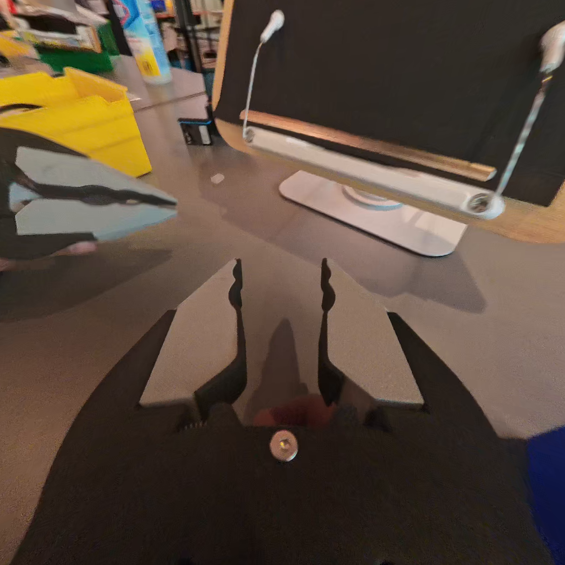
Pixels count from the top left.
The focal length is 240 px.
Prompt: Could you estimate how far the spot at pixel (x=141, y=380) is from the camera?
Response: Around 67 millimeters.

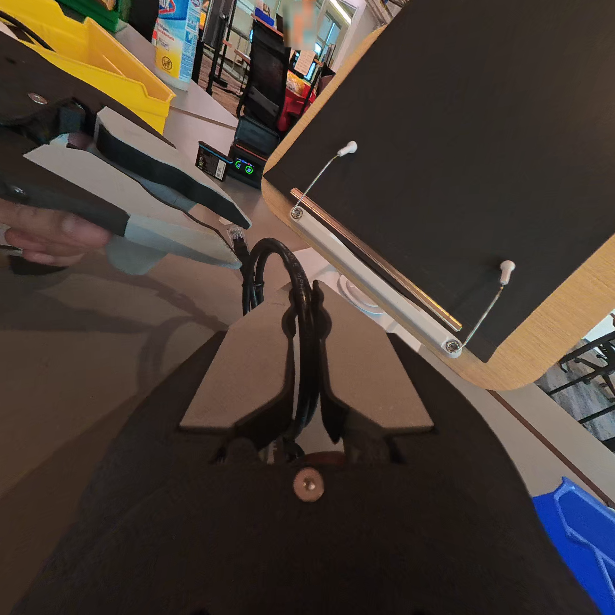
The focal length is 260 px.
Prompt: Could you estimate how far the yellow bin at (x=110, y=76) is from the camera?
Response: Around 241 millimeters.

